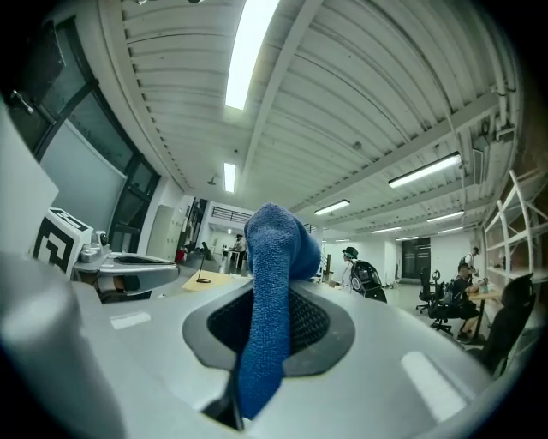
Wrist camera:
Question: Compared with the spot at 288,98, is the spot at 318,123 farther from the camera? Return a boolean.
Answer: true

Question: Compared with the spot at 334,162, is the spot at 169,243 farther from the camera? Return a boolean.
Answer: true

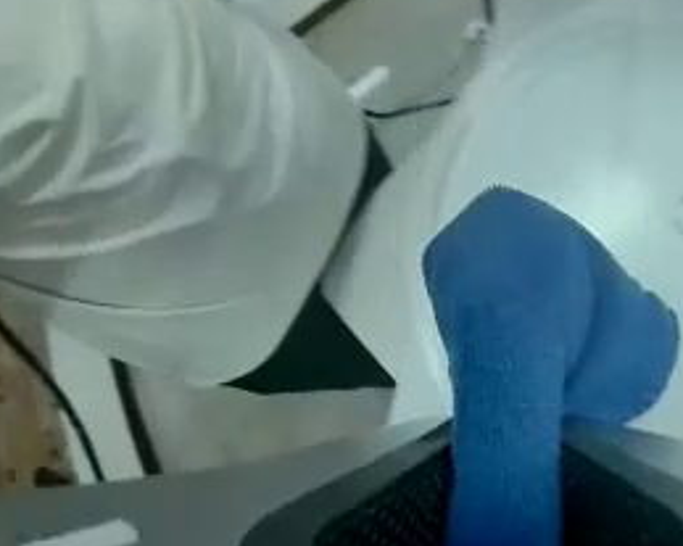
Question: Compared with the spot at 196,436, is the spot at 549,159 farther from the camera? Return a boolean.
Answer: false

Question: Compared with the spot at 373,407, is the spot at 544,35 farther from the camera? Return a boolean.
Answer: false

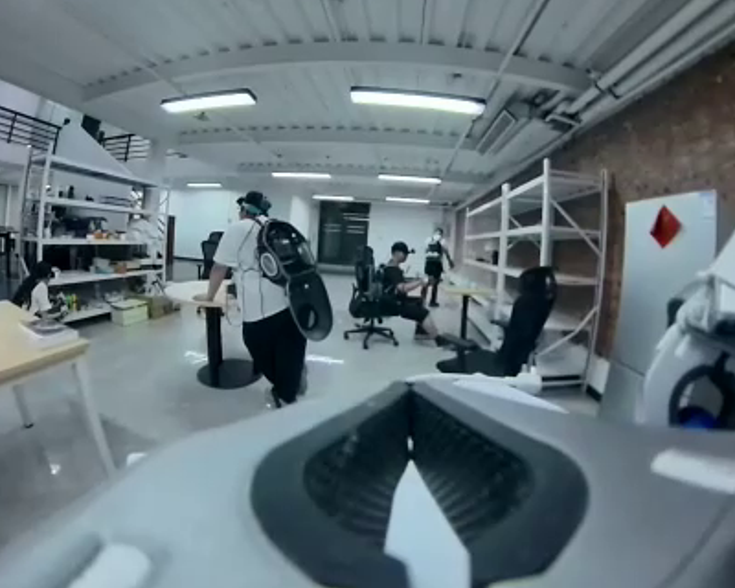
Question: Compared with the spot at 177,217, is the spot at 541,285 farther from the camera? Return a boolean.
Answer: false

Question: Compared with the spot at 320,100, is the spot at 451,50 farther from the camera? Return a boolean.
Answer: false

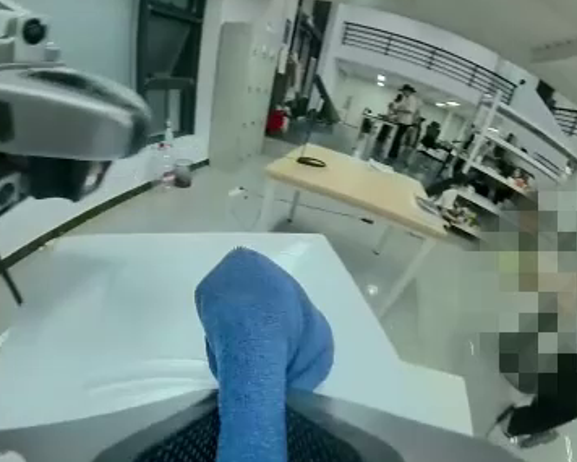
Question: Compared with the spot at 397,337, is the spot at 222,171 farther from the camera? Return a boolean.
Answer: true

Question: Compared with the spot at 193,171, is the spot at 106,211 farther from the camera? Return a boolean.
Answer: false

